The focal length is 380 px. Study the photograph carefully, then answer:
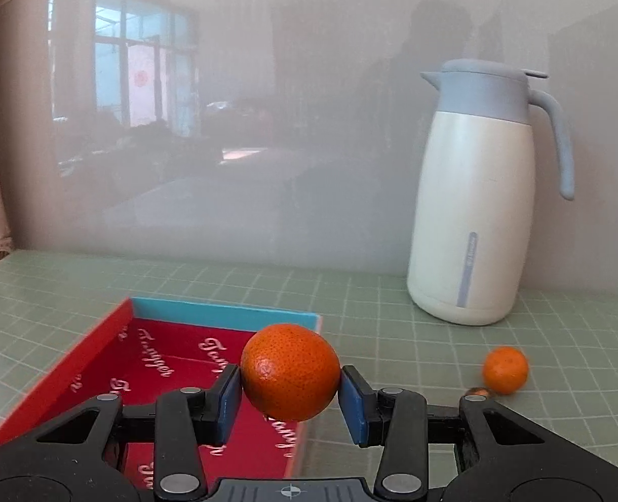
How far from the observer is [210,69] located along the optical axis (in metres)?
0.459

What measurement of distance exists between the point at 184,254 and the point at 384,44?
408 mm

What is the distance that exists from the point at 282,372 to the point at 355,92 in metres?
0.400

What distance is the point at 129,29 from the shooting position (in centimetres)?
45.4

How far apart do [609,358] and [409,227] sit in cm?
29.9

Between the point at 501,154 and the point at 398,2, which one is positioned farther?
the point at 398,2

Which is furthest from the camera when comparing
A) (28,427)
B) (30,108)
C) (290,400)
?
(30,108)

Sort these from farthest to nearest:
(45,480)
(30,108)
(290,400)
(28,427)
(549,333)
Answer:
(30,108) > (549,333) > (28,427) > (290,400) > (45,480)

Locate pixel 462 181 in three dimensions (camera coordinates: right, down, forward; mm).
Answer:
(144, -67, 332)

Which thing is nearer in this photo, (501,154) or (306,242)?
(501,154)

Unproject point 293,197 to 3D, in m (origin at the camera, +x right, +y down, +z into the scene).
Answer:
(-0.020, -0.070, 0.498)

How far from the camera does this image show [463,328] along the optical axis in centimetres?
36.6

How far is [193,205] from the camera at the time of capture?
52.8 centimetres

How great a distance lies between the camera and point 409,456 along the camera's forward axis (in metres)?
0.067

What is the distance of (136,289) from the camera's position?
17.09 inches

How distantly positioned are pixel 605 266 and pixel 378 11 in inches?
18.19

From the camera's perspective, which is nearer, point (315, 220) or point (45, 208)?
point (315, 220)

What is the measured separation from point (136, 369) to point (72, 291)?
0.698 feet

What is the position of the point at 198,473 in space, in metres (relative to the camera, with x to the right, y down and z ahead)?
(-0.020, 0.041, 0.060)

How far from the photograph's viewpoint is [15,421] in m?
0.162

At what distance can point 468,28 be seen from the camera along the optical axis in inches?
14.87

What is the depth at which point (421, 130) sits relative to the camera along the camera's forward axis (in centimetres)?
43.9

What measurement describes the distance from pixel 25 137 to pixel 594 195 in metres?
0.931
